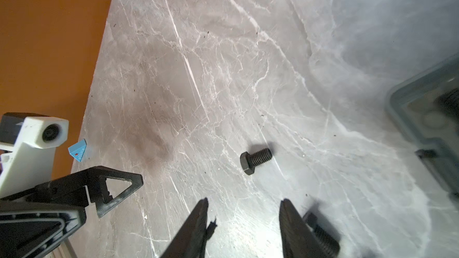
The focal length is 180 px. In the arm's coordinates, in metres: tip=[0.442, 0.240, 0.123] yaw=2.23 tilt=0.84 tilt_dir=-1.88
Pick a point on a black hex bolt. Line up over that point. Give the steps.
Black hex bolt: at (250, 160)
Going straight down, the gripper lands at: (296, 177)
Error right in the image ≈ -0.047 m
Error up in the image ≈ 0.016 m
Image right, in the arm's axes = (cos(yaw), sin(yaw)) = (cos(2.23), sin(2.23)) = (-0.612, 0.790)
Image up, in the arm's axes = (-sin(yaw), cos(yaw)) = (-0.790, -0.612)
Move = error right × image right + error up × image up = -0.047 × (-0.612, 0.790) + 0.016 × (-0.790, -0.612) = (0.016, -0.047) m
Goal = tip + move = (0.442, 0.240) + (0.016, -0.047) = (0.458, 0.193) m
Length of the move = √(0.016² + (-0.047)²) = 0.050 m
Lined up already (within 0.02 m)? 0.050 ≥ 0.02, so no
